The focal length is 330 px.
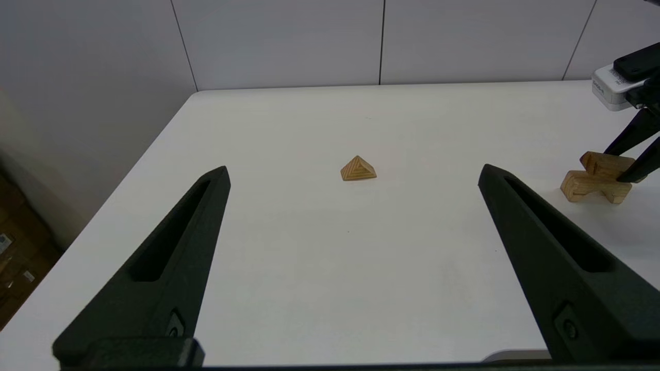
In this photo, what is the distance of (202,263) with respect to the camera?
9.2cm

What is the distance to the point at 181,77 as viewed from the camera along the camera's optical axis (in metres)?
0.707

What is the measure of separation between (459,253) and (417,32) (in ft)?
1.565

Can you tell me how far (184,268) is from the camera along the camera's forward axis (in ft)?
0.265

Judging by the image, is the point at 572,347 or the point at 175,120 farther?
the point at 175,120

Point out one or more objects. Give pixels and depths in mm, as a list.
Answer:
- pale arched block (593, 188): 401 mm

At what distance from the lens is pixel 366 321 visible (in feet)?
0.995

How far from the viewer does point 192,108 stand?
0.646m

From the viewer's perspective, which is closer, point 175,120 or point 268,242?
point 268,242

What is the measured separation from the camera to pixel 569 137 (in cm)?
53.8

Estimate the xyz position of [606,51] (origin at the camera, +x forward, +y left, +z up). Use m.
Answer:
(0.676, -0.557, 0.284)

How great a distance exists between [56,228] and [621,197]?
137.2cm

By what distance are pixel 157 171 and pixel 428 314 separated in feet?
1.372

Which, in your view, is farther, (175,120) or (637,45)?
(637,45)

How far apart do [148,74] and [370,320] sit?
69.1 centimetres

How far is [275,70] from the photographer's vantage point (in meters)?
0.696

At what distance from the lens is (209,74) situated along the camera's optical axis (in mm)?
703

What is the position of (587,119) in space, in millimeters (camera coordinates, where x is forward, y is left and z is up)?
(578, -443, 123)
